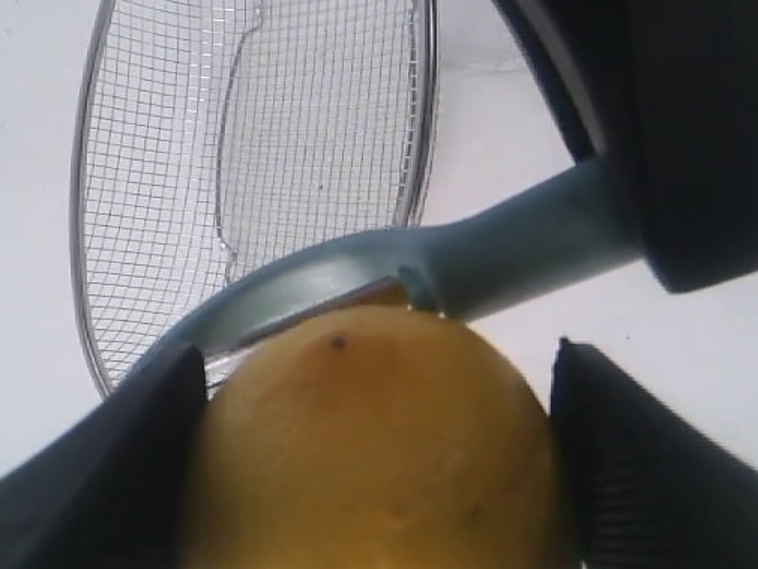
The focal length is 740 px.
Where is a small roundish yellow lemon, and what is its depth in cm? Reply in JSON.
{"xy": [374, 457], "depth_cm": 8.7}
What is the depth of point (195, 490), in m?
0.10
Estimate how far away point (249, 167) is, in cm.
39.8
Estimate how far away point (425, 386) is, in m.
0.09
